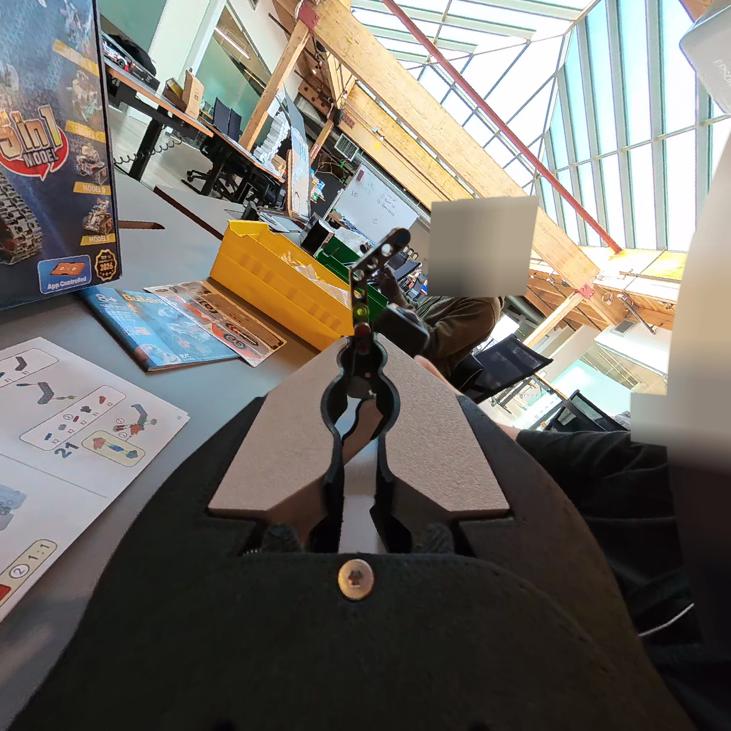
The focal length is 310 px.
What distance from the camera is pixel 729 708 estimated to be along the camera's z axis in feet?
0.72

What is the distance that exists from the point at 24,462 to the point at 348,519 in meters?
0.24

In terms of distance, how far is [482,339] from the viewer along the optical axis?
1.21 meters

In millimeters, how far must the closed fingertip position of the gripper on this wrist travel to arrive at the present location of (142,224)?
580

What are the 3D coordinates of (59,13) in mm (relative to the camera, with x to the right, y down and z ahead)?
(-214, -247, 215)

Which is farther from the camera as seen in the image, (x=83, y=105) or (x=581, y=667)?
(x=83, y=105)

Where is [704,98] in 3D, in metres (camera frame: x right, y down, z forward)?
(4.432, -3.493, 4.005)

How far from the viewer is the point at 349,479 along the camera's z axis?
35.4 cm

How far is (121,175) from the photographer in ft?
2.07

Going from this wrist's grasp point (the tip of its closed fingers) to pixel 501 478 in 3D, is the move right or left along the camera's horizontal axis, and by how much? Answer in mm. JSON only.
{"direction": "right", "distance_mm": 32}

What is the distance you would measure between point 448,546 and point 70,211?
14.18 inches

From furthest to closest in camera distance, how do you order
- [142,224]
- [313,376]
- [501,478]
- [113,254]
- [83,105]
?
[142,224]
[113,254]
[83,105]
[313,376]
[501,478]

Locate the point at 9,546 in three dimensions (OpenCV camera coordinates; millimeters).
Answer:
(-167, 85, 144)

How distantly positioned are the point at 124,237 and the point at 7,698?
506 mm

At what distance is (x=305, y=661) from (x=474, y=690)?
0.88 inches

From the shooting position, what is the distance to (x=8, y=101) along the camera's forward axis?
0.19 metres

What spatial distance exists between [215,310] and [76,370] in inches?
8.66

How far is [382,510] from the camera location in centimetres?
35.0

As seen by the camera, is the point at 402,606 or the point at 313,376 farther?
the point at 313,376

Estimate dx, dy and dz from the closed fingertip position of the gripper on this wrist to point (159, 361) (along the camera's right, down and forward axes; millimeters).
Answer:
(-200, 11, 146)

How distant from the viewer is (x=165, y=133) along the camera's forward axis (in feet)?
15.52

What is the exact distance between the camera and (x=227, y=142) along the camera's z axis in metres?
3.79

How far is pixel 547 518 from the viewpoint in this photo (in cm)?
6.2

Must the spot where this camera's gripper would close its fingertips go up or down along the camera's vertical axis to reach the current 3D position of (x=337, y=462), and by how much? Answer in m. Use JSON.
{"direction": "down", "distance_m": 0.038}

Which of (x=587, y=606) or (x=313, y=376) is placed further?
(x=313, y=376)

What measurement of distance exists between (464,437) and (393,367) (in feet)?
0.12

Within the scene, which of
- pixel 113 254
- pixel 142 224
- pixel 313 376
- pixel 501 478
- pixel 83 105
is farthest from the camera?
pixel 142 224
